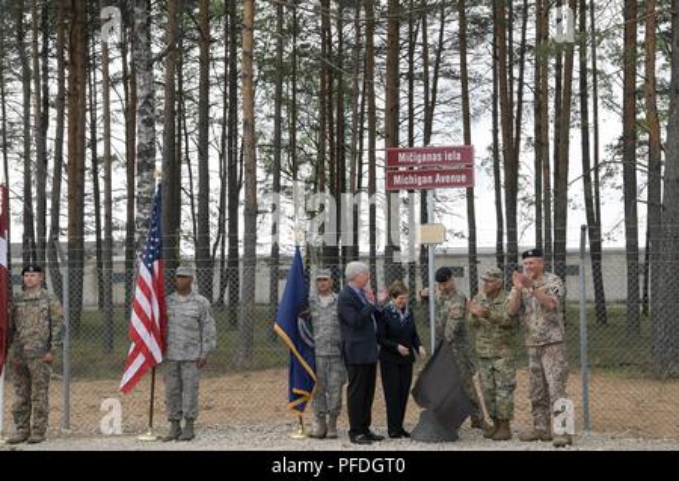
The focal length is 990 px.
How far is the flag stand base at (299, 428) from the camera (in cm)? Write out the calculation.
Edges: (300, 415), (299, 439)
Physical size ≈ 24.2 cm
Size in the image = sqrt((300 - 299)^2 + (439 - 415)^2) = 24 px
Depth = focal length * physical size / size in the image = 990 * 24.2 / 24 = 998.2 cm
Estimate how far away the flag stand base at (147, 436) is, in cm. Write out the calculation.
Edges: (137, 436), (158, 436)
Physical size ≈ 20.7 cm
Size in the image = 158 - 137 = 21 px
Depth = focal length * physical size / size in the image = 990 * 20.7 / 21 = 975.9 cm
